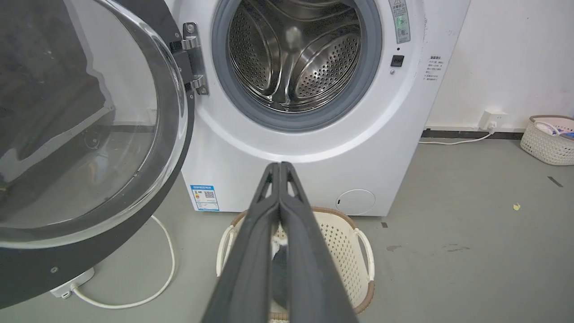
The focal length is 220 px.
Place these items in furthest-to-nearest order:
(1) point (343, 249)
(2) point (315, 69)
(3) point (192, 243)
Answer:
(2) point (315, 69)
(3) point (192, 243)
(1) point (343, 249)

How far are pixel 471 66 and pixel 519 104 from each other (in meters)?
0.365

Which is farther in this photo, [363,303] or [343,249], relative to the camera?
[343,249]

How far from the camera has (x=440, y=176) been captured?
0.882 m

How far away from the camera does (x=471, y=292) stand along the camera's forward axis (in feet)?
1.700

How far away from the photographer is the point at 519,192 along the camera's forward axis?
2.595 ft

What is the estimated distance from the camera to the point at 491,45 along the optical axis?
85.9 cm

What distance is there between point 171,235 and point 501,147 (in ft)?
4.878

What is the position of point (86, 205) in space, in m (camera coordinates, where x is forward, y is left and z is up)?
(0.302, 0.283, -0.071)

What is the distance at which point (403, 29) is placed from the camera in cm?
40.1

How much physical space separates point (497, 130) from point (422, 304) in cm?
104.7

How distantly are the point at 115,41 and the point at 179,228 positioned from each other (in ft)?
1.816

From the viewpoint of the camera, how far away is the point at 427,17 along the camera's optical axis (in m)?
0.374

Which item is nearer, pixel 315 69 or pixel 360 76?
pixel 360 76

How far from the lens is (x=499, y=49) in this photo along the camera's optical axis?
2.832ft

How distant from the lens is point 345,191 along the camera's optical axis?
61.8 centimetres

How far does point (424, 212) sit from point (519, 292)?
0.970 feet

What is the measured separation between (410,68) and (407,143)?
173mm

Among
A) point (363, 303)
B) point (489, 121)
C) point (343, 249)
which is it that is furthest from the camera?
point (489, 121)

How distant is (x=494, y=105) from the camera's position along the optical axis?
1005 millimetres

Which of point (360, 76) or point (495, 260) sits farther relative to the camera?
point (495, 260)

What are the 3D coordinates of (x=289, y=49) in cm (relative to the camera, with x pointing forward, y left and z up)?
(76.4, -1.6, 37.3)

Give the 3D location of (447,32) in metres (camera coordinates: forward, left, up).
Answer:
(0.384, -0.294, 0.225)
